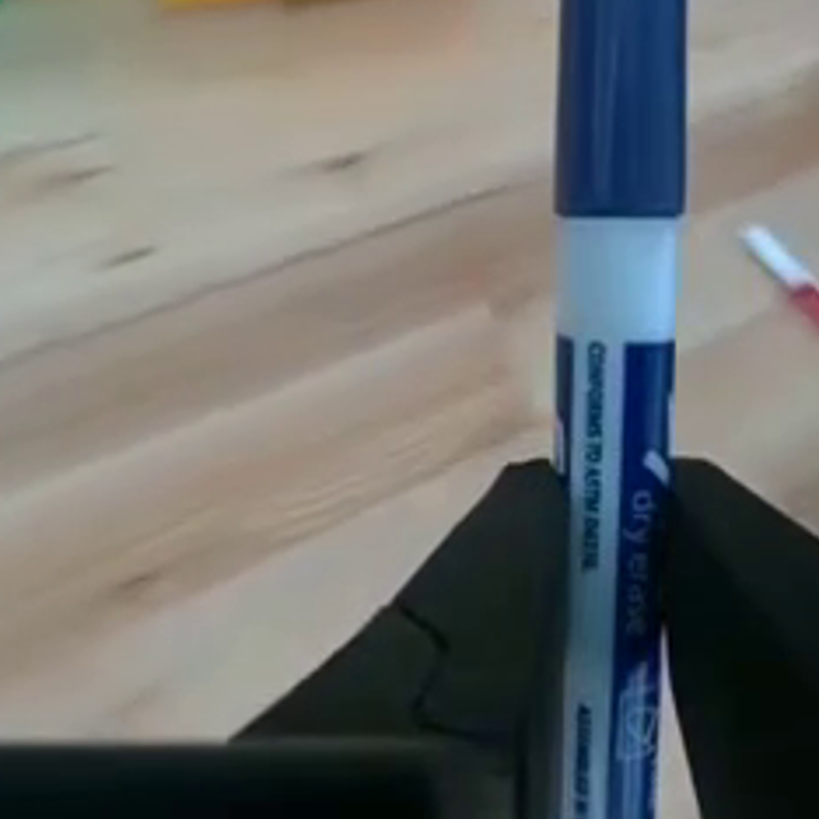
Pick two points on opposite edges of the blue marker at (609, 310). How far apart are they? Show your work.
True size ≈ 1.0 cm
Edge pixels: (557, 309), (673, 313)
Size in the image = √((673 − 557)² + (313 − 309)²) = 116 px
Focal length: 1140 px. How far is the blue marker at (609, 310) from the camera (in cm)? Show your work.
Depth = focal length × true size ÷ size in the image = 1140 × 1.0 ÷ 116 = 9.8 cm
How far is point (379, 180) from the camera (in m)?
0.371
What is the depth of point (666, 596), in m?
0.099
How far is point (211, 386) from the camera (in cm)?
32.4
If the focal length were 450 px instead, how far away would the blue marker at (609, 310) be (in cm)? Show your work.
Depth = focal length × true size ÷ size in the image = 450 × 1.0 ÷ 116 = 3.9 cm
